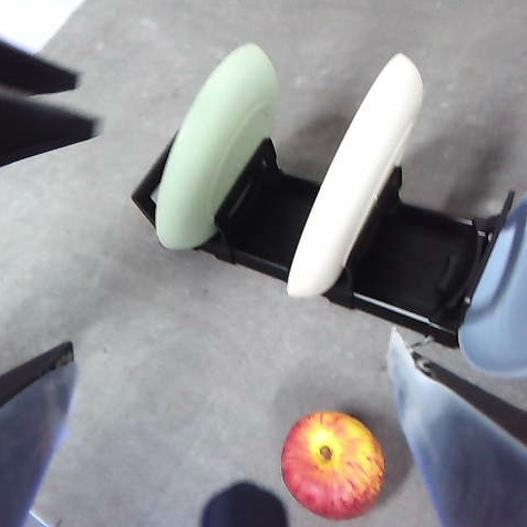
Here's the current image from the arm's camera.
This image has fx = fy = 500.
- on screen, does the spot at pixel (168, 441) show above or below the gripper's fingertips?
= below
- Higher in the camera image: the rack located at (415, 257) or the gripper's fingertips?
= the rack located at (415, 257)
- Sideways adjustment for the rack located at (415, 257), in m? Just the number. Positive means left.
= -0.17
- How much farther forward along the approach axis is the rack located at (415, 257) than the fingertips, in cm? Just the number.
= 32
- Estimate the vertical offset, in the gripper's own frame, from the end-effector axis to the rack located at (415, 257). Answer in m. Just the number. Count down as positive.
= 0.09
